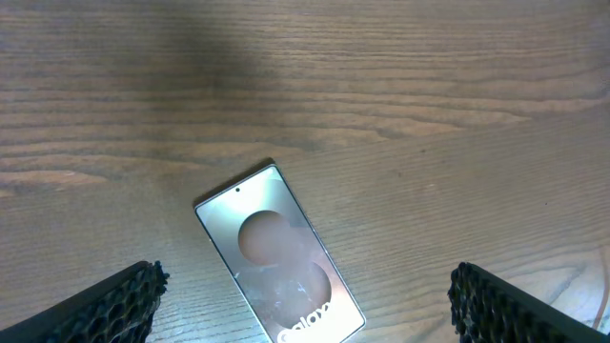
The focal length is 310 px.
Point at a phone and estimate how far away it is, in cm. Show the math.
Location: (261, 232)
Edge pixels: (240, 289), (322, 242)
Span in pixels = sqrt((322 - 240)**2 + (289 - 242)**2) = 95 px
Physical span ~ 7.8 cm
Distance from the camera = focal length * physical span / span in pixels = 310 * 7.8 / 95 = 25.5 cm
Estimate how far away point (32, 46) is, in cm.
23.5
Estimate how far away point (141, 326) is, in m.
0.091
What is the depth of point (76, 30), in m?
0.244
